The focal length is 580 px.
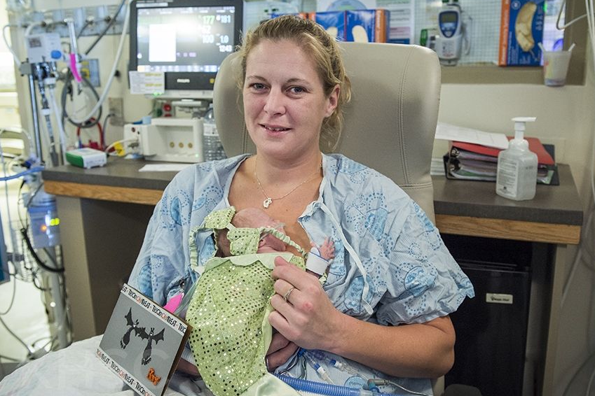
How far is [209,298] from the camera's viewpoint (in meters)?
1.11

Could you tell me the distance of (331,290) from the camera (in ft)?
3.89

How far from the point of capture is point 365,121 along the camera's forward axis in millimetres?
1397

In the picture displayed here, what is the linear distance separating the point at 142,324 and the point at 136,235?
1323mm

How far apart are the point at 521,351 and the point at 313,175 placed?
2.64 feet

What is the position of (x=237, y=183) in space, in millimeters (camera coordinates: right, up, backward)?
(-147, 35, -1405)

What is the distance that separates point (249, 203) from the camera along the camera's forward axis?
4.44 feet

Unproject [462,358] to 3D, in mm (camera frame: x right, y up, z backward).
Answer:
(478, -466, -1671)

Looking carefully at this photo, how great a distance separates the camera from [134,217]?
2.32m

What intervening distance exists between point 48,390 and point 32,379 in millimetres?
56

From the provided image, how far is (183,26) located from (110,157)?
0.59 m

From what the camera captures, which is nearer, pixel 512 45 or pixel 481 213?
pixel 481 213

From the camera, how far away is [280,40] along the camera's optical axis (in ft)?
4.07

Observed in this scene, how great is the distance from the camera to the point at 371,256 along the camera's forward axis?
120 cm

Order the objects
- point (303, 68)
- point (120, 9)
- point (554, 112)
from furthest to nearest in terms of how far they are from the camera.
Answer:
point (120, 9), point (554, 112), point (303, 68)

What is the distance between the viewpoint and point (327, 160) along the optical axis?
1.35 metres

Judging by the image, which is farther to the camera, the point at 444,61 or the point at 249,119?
the point at 444,61

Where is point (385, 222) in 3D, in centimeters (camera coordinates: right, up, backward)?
(19, -5, -123)

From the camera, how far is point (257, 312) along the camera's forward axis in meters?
1.10

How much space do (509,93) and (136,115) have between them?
61.5 inches

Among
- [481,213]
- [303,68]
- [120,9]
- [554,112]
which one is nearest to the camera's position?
[303,68]

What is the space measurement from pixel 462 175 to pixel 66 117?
5.77 feet

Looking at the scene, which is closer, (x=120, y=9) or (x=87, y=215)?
(x=87, y=215)
